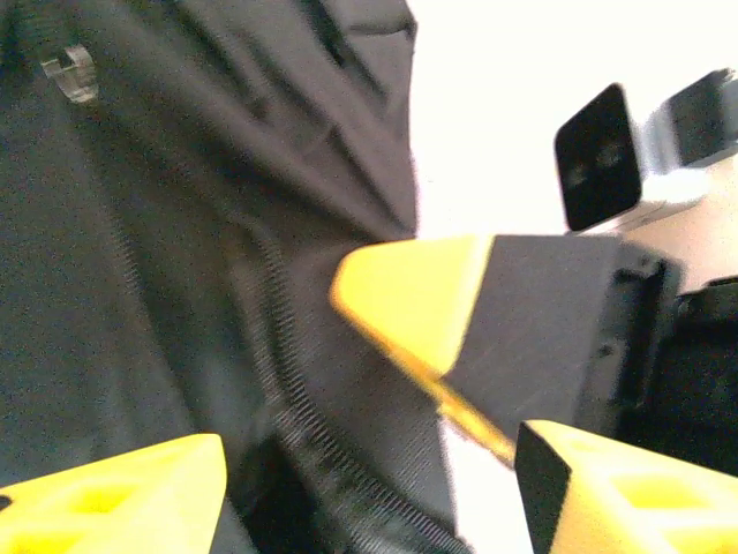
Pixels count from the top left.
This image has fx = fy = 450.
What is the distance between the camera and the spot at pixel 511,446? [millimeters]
Roughly 97 mm.
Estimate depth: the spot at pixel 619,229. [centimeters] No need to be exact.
Roughly 16 cm.
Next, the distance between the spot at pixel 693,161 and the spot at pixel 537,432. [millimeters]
Roughly 96 mm.
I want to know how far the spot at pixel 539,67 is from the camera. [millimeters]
Roughly 491 mm.
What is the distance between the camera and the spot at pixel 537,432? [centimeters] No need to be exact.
Roughly 9 cm.
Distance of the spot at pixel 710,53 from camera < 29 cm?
No.
